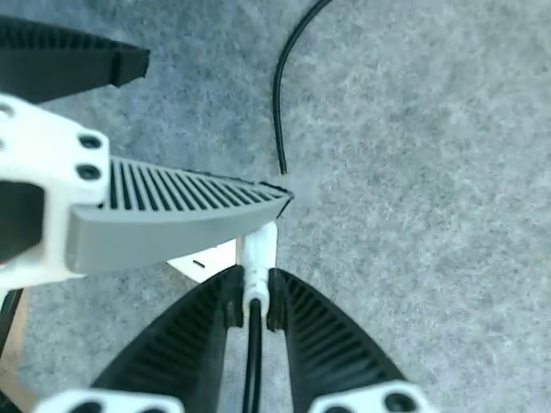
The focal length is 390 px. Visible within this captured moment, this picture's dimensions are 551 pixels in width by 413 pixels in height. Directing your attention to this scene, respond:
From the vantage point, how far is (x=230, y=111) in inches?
8.30

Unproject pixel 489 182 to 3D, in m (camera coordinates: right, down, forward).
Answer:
(0.117, -0.014, 0.223)

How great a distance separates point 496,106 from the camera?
0.222 m

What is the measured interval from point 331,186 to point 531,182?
0.117 metres

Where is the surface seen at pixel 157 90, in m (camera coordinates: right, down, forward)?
(-0.068, -0.062, 0.207)

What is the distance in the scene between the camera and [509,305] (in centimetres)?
22.7

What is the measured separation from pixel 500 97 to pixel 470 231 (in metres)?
0.078

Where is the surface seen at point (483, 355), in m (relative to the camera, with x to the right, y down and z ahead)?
(0.116, 0.086, 0.227)

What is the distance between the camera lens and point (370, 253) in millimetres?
220

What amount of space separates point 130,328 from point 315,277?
0.105 m

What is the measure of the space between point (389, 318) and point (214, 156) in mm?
134

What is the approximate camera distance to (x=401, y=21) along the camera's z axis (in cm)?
21.5

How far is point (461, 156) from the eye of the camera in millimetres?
222

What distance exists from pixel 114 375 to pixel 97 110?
0.165 m

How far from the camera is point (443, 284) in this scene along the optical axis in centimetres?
22.4

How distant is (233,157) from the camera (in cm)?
21.2

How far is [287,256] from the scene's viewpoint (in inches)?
8.52

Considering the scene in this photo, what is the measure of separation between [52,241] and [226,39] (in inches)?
6.21
